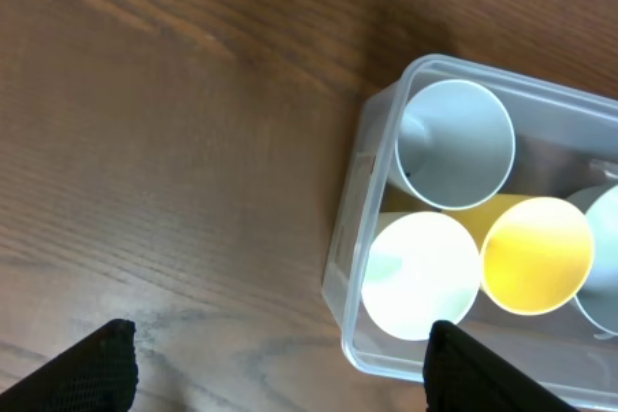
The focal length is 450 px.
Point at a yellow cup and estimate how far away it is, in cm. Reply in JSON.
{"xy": [531, 232], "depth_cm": 28.6}
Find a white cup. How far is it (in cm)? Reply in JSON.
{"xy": [454, 144], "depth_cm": 31.8}
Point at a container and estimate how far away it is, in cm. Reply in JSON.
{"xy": [594, 140], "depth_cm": 33.5}
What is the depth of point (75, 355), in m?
0.075
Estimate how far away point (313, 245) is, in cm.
34.6
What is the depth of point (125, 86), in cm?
31.6
